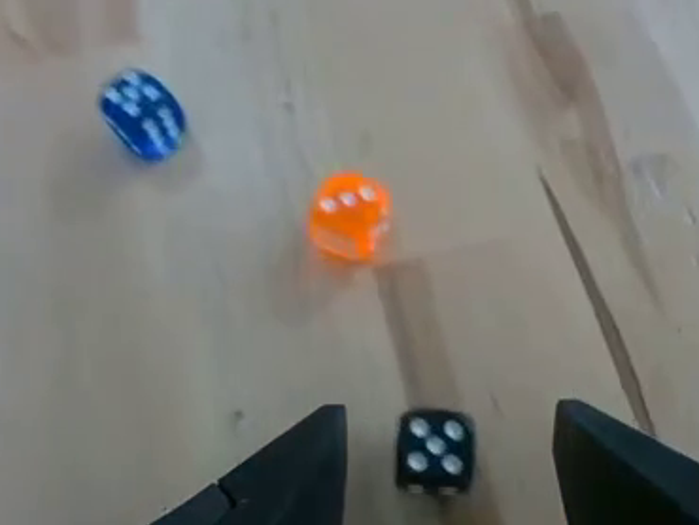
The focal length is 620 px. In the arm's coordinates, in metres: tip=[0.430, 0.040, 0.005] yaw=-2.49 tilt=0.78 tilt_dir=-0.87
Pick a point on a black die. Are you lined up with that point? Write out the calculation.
Black die: at (433, 452)
Spot straight below the gripper: (462, 440)
Error right in the picture ≈ -0.005 m
Error up in the picture ≈ -0.003 m
Picture right, in the arm's axes = (cos(yaw), sin(yaw)) = (cos(-2.49), sin(-2.49)) = (-0.795, -0.606)
Picture up, in the arm's axes = (-sin(yaw), cos(yaw)) = (0.606, -0.795)
Move = error right · picture right + error up · picture up = -0.005 · (-0.795, -0.606) + (-0.003) · (0.606, -0.795) = (0.002, 0.005) m
Goal = tip + move = (0.430, 0.040) + (0.002, 0.005) = (0.432, 0.045) m
Distance to move = √(0.002² + 0.005²) = 0.005 m
Lined up (within 0.02 m)? 0.005 < 0.02, so yes
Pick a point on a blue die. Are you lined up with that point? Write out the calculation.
Blue die: at (142, 112)
Spot straight below the gripper: (462, 440)
Error right in the picture ≈ -0.068 m
Error up in the picture ≈ 0.074 m
Picture right, in the arm's axes = (cos(yaw), sin(yaw)) = (cos(-2.49), sin(-2.49)) = (-0.795, -0.606)
Picture up, in the arm's axes = (-sin(yaw), cos(yaw)) = (0.606, -0.795)
Move = error right · picture right + error up · picture up = -0.068 · (-0.795, -0.606) + 0.074 · (0.606, -0.795) = (0.099, -0.018) m
Goal = tip + move = (0.430, 0.040) + (0.099, -0.018) = (0.529, 0.022) m
Distance to move = √(0.099² + (-0.018)²) = 0.101 m
Lined up (within 0.02 m)? 0.101 ≥ 0.02, so no
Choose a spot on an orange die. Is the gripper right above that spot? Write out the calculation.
Orange die: at (348, 216)
Spot straight below the gripper: (462, 440)
Error right in the picture ≈ -0.022 m
Error up in the picture ≈ 0.046 m
Picture right, in the arm's axes = (cos(yaw), sin(yaw)) = (cos(-2.49), sin(-2.49)) = (-0.795, -0.606)
Picture up, in the arm's axes = (-sin(yaw), cos(yaw)) = (0.606, -0.795)
Move = error right · picture right + error up · picture up = -0.022 · (-0.795, -0.606) + 0.046 · (0.606, -0.795) = (0.045, -0.023) m
Goal = tip + move = (0.430, 0.040) + (0.045, -0.023) = (0.475, 0.017) m
Distance to move = √(0.045² + (-0.023)²) = 0.051 m
Lined up (within 0.02 m)? 0.051 ≥ 0.02, so no
